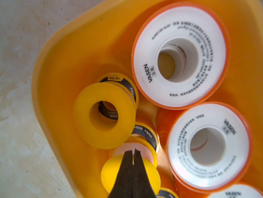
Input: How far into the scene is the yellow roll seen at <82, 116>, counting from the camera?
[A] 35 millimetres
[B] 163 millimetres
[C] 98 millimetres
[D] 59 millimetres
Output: [C]
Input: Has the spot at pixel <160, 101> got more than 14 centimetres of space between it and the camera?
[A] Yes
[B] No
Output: [B]
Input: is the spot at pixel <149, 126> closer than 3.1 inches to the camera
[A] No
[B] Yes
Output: [A]
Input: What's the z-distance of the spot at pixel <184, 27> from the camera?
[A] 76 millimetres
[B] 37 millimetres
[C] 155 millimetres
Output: [A]
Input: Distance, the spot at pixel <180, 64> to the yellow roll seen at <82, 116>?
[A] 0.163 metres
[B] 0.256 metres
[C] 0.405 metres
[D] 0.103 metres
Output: [D]
